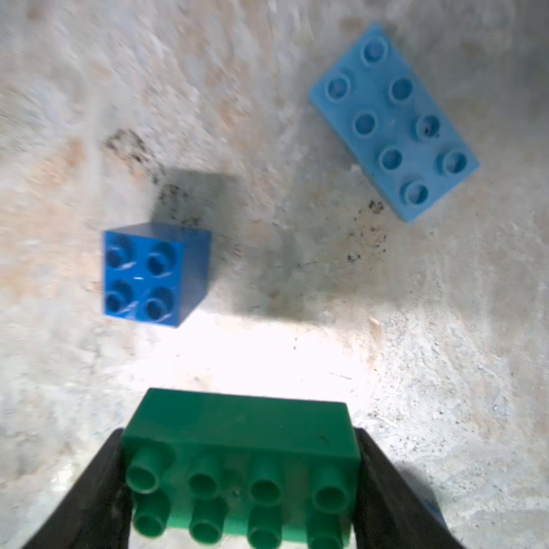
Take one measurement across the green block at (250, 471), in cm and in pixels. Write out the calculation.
Actual span ≈ 5.8 cm
Edge pixels: (127, 462), (356, 480)
Apparent span = √((356 - 127)² + (480 - 462)²) = 230 px
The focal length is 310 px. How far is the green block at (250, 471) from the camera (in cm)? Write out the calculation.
Distance = focal length × actual span / apparent span = 310 × 5.8 / 230 = 7.8 cm
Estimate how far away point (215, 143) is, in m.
0.14
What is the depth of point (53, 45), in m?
0.14
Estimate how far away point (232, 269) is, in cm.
14.9
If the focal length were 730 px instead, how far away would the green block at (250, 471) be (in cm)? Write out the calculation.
Distance = focal length × actual span / apparent span = 730 × 5.8 / 230 = 18.4 cm
